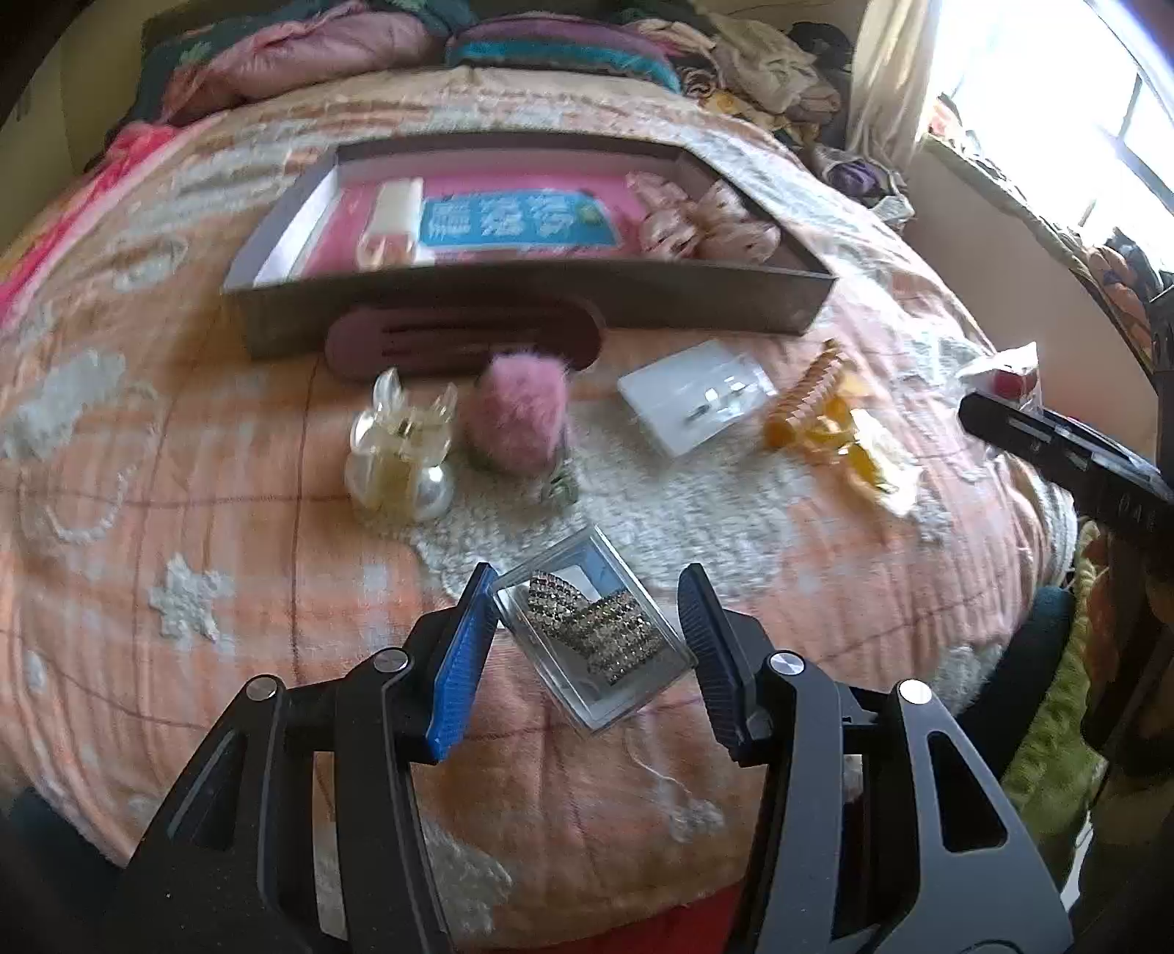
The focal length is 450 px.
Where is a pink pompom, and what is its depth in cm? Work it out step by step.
Position in the image: (518, 423)
Endpoints: (511, 475), (515, 353)
Size in pixels = √((515 − 511)² + (475 − 353)²) = 122 px
True size ≈ 4.1 cm
Distance = focal length × true size ÷ size in pixels = 450 × 4.1 ÷ 122 = 15.1 cm
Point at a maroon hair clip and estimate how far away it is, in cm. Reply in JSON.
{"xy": [463, 346], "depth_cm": 16.6}
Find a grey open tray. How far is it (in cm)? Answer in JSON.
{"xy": [527, 284], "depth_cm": 16.7}
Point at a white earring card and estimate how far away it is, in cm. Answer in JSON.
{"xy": [694, 404], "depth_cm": 18.1}
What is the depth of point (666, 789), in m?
0.115
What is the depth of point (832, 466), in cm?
18.7
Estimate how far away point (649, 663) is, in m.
0.094
